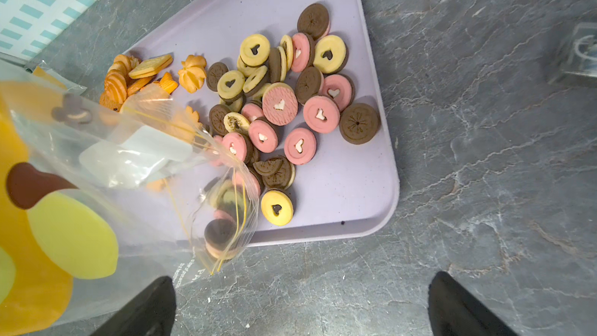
### camera image wise should i go up or down to be aiming at the cookies at (286,104)
Move up in the image.

### How far past the fingertips, in the pointing direction, is the cookies at (286,104)? Roughly is fine.
0.16 metres in the pointing direction.

### Sideways, where's the cookies at (286,104) compared to the fingertips? Roughly is fine.
Maybe 0.01 metres to the left.

